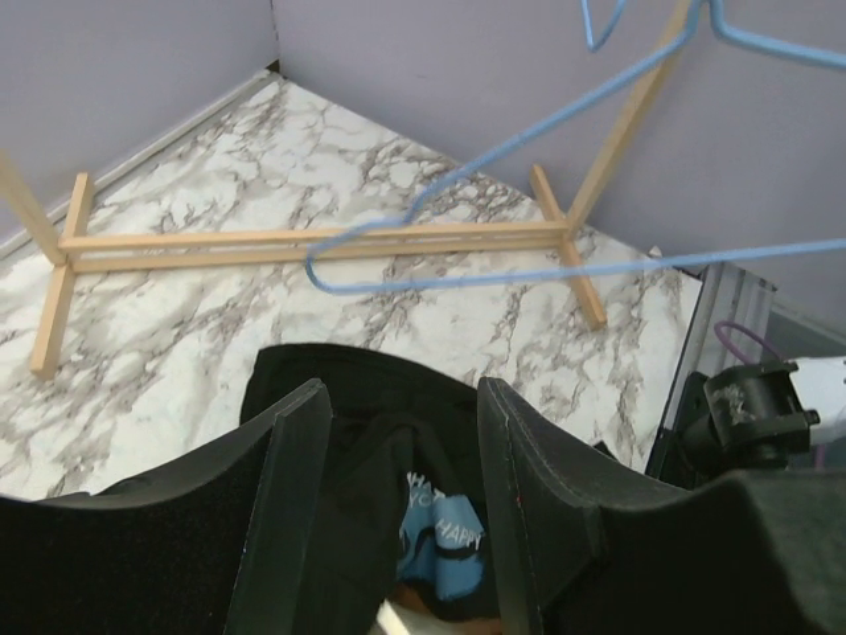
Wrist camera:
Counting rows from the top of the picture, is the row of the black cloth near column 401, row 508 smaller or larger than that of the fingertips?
The row number is larger for the black cloth near column 401, row 508.

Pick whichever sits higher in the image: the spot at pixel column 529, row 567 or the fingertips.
In the image, the fingertips appear higher than the spot at pixel column 529, row 567.

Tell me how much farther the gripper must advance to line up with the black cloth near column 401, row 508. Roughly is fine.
0.03 m in the pointing direction.

